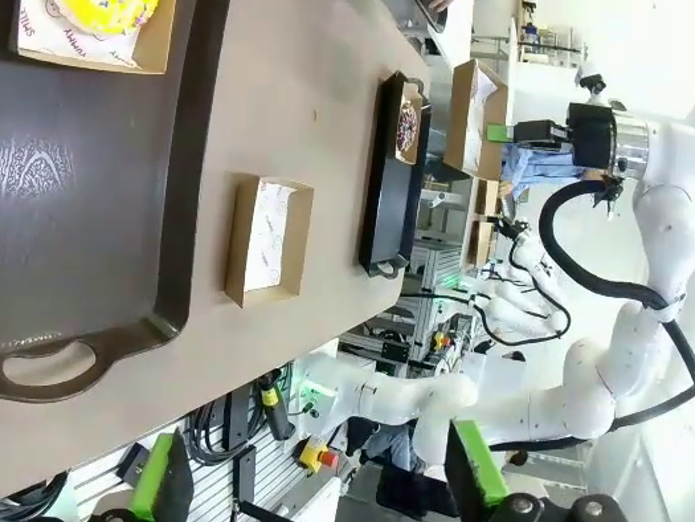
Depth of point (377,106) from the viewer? 83.5 cm or so.
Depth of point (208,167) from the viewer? 45.5 cm or so.
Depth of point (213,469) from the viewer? 80.7 cm or so.
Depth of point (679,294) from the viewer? 52.7 cm or so.
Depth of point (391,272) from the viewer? 101.2 cm or so.
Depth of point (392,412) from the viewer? 105.1 cm or so.
